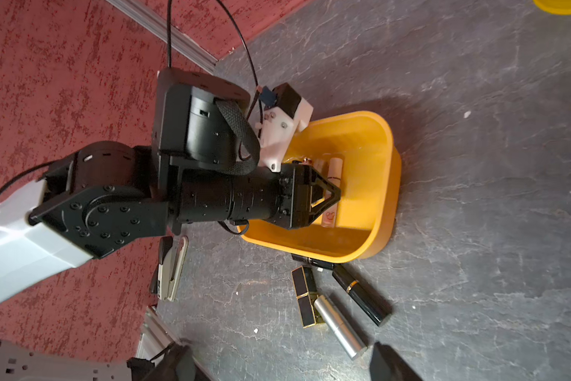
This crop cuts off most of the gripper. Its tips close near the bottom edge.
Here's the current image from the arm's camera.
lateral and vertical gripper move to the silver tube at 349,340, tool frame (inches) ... right: 3.2 / down: 6.3
